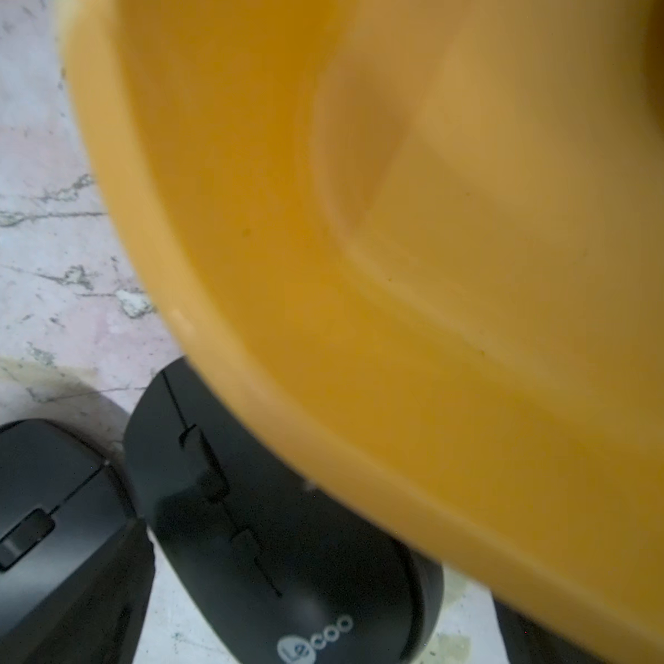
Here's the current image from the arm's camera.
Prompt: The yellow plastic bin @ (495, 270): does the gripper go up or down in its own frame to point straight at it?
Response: up

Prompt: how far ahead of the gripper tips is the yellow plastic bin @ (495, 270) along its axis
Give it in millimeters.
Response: about 28 millimeters

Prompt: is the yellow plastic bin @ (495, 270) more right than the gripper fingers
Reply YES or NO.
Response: YES

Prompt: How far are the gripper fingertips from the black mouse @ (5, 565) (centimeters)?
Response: about 8.3 centimeters

